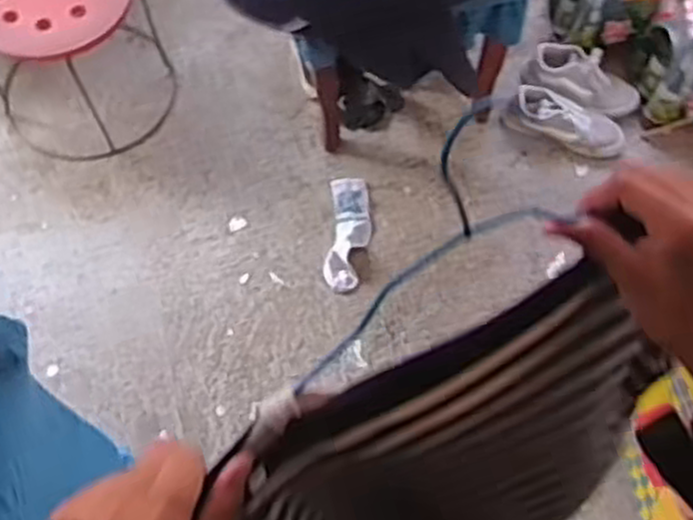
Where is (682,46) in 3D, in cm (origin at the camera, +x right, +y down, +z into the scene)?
(68.9, -43.8, 159.6)

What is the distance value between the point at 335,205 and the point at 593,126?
596mm

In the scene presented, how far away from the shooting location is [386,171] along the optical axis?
1734mm

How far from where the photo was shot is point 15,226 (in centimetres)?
167.2

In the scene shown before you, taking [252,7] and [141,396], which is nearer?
[252,7]

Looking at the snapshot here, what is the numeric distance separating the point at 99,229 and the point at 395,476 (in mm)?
1131

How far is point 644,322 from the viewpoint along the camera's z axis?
0.451 metres

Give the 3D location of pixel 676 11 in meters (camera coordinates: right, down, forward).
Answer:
(0.678, -0.511, 1.596)

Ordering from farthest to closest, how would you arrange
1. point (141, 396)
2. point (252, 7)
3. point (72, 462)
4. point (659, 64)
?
point (659, 64), point (141, 396), point (252, 7), point (72, 462)

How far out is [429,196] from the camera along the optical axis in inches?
67.33

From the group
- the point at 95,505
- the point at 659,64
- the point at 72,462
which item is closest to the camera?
the point at 95,505

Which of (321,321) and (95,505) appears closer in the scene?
(95,505)

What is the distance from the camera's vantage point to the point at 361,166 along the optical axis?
172.6 centimetres

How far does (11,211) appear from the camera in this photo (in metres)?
1.684

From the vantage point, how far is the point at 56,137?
5.697 feet

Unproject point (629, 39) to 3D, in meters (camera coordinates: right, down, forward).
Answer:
(0.626, -0.488, 1.725)

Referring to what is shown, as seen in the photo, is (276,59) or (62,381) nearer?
(62,381)

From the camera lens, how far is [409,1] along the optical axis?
1.362 metres

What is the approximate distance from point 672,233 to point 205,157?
1.414m

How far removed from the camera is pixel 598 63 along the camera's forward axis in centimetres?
173.9

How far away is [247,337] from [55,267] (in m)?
0.419

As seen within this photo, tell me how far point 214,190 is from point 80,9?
431 mm
